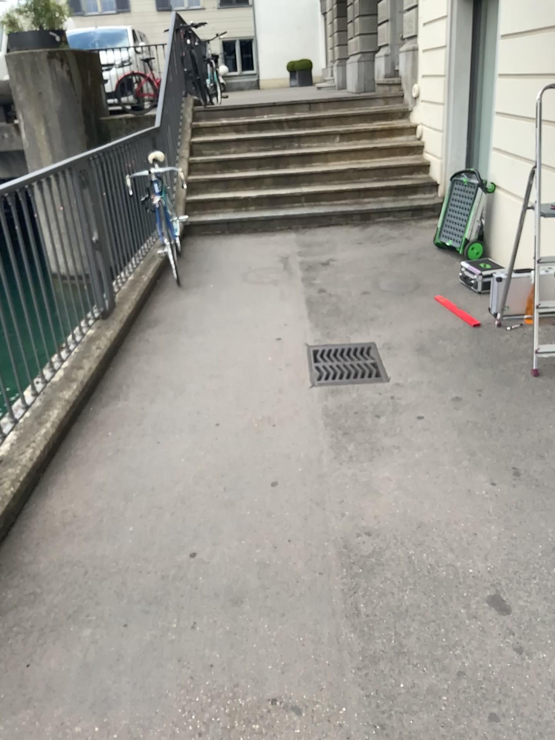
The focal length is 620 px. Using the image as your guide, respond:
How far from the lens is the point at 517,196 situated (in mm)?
4531

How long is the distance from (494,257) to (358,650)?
3.91m

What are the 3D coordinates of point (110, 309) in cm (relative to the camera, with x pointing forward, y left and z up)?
(398, 107, 34)

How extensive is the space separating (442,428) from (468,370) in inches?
26.3

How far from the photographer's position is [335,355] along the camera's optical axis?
12.2ft

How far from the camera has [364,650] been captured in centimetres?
178

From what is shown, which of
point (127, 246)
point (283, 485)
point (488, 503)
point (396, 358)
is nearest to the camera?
point (488, 503)

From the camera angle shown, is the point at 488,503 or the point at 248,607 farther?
the point at 488,503

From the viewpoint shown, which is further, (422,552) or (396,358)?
(396,358)

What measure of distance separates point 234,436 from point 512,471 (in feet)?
4.03

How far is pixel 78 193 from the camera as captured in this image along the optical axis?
143 inches

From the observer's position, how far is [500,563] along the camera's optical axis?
2059 mm

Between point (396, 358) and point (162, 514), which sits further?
point (396, 358)

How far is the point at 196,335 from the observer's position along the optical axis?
4148 millimetres

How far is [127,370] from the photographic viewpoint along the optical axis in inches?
145

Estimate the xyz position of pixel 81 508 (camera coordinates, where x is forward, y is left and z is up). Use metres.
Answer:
(2.47, 0.78, -0.58)

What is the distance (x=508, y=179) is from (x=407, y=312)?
1347 mm

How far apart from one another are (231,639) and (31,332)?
5.73ft

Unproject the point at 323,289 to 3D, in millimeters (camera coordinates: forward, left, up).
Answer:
(4863, -372, 570)

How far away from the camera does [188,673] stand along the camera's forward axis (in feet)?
5.71

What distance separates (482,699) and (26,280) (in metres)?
2.45

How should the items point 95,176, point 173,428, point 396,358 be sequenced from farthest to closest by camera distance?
point 95,176, point 396,358, point 173,428

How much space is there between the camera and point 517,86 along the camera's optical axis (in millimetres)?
4324
